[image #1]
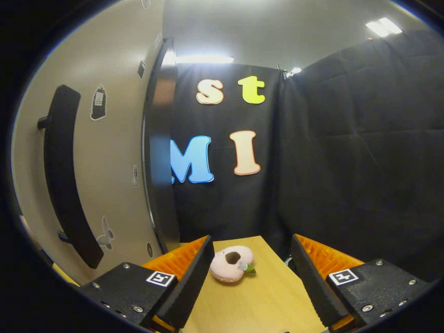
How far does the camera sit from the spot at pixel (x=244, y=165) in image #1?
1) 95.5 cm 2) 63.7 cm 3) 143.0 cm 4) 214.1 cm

1

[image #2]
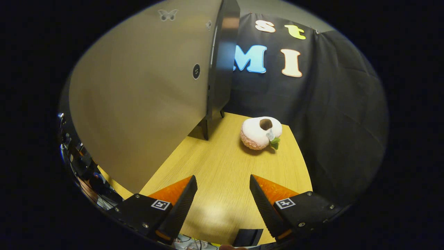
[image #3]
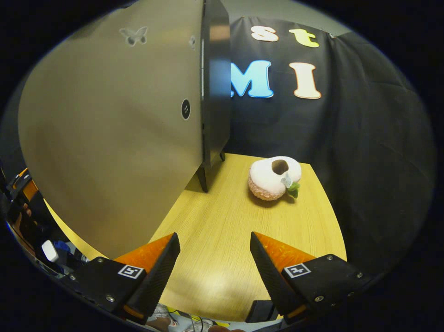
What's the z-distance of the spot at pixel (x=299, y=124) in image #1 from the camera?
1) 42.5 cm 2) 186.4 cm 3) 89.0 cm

3

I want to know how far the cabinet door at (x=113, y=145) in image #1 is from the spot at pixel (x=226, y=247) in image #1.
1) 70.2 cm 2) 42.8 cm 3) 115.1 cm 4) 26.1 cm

1

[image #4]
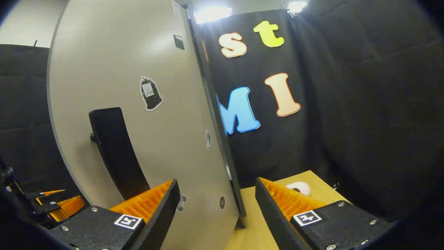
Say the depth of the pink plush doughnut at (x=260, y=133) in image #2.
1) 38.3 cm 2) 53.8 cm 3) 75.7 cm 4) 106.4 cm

1

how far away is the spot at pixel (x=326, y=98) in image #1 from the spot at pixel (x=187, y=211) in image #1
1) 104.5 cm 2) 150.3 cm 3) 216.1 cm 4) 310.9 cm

1

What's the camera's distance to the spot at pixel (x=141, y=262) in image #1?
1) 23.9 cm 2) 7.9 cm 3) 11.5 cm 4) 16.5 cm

1

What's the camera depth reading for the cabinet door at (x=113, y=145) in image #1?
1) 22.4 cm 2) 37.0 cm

1

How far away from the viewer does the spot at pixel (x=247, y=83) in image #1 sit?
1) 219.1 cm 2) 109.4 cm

2

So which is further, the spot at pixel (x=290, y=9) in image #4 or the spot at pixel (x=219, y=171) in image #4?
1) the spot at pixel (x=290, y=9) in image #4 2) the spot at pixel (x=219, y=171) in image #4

1

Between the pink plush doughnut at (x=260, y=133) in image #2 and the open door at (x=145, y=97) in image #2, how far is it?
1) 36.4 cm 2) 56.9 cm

1

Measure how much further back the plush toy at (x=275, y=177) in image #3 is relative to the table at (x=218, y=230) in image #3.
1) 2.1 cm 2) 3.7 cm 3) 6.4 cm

3

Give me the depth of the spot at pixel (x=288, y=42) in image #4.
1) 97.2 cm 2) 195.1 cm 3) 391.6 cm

1

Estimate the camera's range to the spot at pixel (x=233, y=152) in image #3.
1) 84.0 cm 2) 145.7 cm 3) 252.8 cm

1

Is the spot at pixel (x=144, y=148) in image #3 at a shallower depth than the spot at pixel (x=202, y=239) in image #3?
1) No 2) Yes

2

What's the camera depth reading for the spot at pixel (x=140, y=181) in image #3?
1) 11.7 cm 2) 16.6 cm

2

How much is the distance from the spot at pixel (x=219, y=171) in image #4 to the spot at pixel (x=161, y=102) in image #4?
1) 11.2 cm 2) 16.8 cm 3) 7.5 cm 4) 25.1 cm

4

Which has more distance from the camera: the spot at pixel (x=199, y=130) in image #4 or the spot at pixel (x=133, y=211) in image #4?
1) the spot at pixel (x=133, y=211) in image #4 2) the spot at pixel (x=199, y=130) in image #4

2

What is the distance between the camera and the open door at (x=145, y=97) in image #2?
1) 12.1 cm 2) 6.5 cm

1

